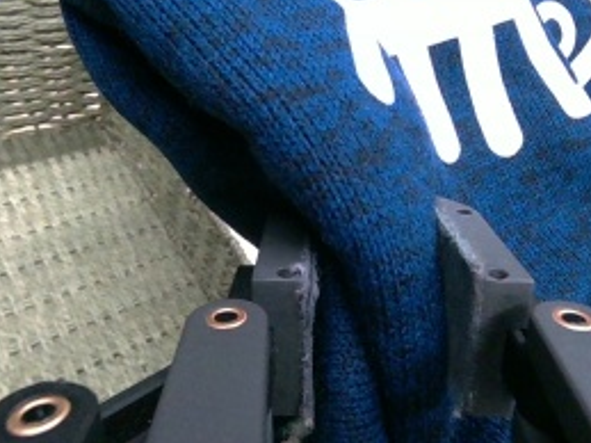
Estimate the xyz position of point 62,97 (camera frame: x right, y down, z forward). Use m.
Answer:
(-0.168, -0.090, 0.367)

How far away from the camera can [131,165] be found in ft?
1.22

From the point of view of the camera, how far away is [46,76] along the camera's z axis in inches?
13.71

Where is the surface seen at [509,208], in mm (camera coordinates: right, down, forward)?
(58, -3, 131)

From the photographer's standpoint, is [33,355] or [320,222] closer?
[320,222]

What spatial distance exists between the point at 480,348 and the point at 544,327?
12 mm

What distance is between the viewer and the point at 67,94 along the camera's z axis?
0.37 m

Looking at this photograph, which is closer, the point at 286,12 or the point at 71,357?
the point at 286,12

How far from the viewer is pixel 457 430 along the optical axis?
3.50 inches

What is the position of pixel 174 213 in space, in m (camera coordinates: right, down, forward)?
(-0.079, -0.005, 0.331)

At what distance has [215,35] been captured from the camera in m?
0.08

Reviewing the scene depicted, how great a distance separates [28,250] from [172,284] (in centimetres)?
8.9

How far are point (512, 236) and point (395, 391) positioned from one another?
0.06 metres

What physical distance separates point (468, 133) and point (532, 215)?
29 mm

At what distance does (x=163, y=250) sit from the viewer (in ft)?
1.11

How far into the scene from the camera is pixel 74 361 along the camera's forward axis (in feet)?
0.92

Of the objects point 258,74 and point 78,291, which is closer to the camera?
point 258,74

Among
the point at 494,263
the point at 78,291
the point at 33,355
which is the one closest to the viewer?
the point at 494,263

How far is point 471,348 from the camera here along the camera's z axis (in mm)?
75

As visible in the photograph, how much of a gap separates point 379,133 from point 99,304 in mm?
262

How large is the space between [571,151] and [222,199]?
10.4 cm

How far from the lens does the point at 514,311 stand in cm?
7.2

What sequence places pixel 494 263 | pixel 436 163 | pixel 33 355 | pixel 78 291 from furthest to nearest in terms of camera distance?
pixel 78 291 > pixel 33 355 > pixel 436 163 > pixel 494 263
